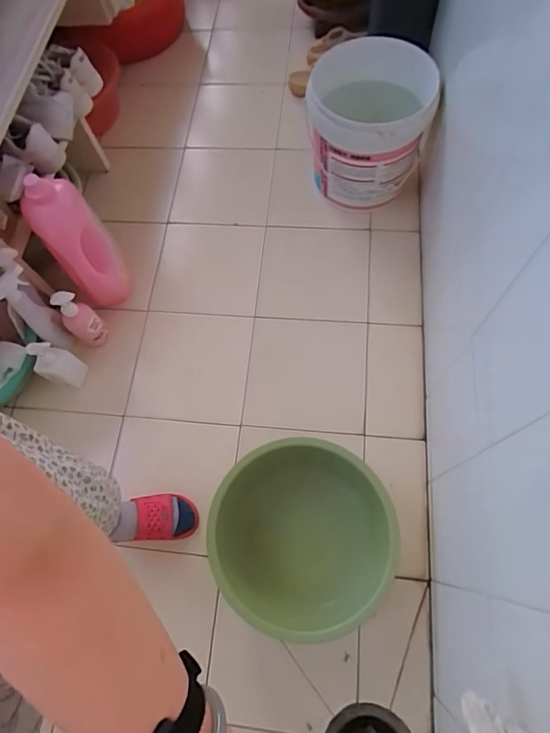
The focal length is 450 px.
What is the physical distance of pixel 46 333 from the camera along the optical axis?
1.017m

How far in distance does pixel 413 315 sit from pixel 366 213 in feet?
1.073

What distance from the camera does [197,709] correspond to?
28.6 centimetres

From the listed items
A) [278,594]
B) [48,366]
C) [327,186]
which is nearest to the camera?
[278,594]

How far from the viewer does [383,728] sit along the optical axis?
84.9cm

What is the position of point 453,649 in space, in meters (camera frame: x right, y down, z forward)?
(0.336, 0.532, 0.836)

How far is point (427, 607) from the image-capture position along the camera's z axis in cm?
90.9

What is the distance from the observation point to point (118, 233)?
4.031 feet

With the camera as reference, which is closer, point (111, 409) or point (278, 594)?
point (278, 594)

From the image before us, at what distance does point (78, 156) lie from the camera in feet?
4.067

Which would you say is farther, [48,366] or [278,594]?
[48,366]

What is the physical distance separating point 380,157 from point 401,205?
0.744 ft

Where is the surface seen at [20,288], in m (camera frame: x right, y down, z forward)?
(-0.540, -0.164, 0.945)

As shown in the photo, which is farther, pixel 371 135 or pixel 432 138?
pixel 432 138

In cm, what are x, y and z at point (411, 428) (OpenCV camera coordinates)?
(31.4, 14.3, 102.8)

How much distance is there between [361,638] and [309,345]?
0.650 meters

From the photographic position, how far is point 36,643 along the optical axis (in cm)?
23.9

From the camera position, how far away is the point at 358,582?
87.1 cm

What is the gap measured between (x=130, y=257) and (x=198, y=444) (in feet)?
1.859

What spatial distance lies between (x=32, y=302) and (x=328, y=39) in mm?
1190

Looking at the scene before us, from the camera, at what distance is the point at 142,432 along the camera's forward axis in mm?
1078

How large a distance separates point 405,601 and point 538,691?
25.1 centimetres

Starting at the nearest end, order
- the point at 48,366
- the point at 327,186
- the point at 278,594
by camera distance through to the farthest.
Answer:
the point at 278,594, the point at 48,366, the point at 327,186
